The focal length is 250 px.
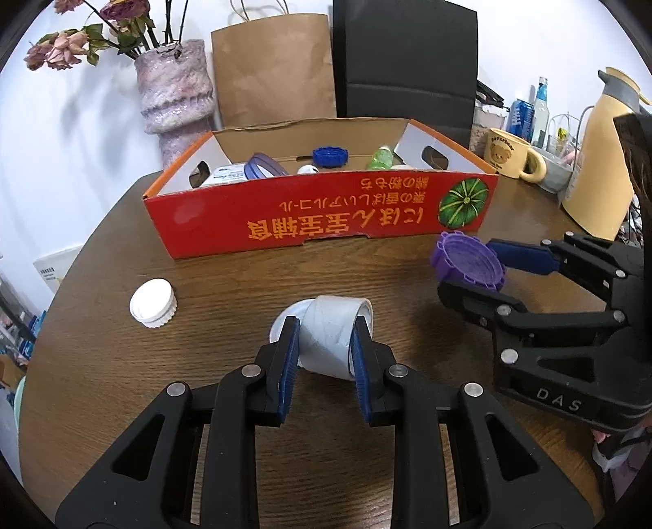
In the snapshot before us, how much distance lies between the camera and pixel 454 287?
0.123 metres

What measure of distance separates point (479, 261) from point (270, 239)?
16.4 centimetres

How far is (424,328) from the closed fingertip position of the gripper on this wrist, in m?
0.074

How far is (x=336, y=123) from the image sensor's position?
1.140ft

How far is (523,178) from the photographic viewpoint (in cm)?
35.4

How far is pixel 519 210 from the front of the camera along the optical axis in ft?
0.908

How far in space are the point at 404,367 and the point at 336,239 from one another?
161 millimetres

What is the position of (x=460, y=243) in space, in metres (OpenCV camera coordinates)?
(0.093, -0.010, 0.154)

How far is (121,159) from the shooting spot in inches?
15.52

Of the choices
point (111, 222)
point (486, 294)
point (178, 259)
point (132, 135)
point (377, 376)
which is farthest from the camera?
point (132, 135)

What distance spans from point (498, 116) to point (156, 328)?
24.85 inches

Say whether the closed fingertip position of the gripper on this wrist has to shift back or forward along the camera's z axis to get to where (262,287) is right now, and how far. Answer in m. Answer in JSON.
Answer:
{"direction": "forward", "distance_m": 0.057}

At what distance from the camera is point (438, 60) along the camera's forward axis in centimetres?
29.1

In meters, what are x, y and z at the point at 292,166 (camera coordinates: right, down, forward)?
(-0.048, -0.138, 0.360)

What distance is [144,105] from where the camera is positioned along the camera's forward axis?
0.852 ft

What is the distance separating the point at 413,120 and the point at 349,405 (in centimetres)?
39.2

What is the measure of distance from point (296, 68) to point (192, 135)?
201 millimetres

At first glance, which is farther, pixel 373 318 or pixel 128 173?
pixel 128 173

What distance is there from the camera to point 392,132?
1.192ft

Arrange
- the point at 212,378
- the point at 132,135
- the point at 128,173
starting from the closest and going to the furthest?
the point at 212,378 → the point at 132,135 → the point at 128,173

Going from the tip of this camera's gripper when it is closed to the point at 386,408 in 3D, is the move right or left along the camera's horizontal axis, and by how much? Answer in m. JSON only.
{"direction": "right", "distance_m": 0.019}

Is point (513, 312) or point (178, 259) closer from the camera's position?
point (513, 312)

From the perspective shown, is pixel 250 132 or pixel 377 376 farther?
pixel 250 132

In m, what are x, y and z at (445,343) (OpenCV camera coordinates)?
(0.081, 0.057, 0.146)

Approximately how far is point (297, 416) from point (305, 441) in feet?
0.050

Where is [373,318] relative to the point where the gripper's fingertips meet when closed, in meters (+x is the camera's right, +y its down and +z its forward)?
(0.034, 0.006, 0.034)

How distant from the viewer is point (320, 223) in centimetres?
20.5
